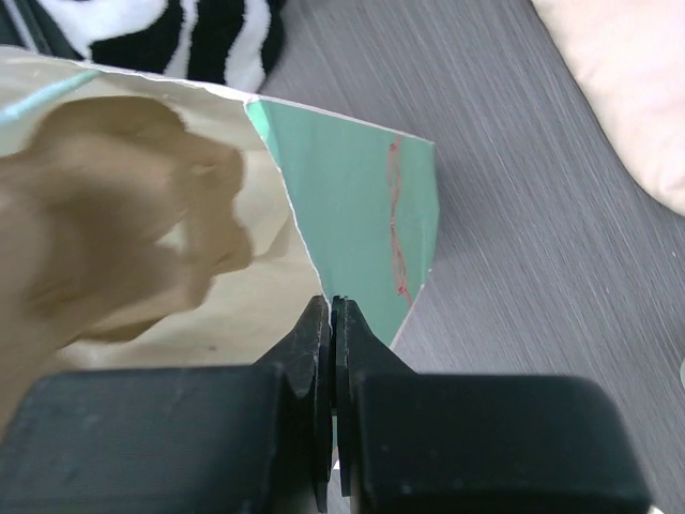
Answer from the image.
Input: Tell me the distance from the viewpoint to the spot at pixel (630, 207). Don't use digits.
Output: fifteen inches
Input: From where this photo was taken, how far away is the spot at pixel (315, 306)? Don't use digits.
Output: five inches
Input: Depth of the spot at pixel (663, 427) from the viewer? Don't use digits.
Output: fifteen inches
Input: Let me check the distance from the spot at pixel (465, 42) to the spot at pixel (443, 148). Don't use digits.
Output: four inches
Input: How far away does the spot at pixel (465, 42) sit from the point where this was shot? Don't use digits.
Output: fifteen inches
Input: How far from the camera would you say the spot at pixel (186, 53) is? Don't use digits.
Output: thirteen inches
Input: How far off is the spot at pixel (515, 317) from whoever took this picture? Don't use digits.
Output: sixteen inches
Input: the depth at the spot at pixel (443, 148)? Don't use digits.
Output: fifteen inches
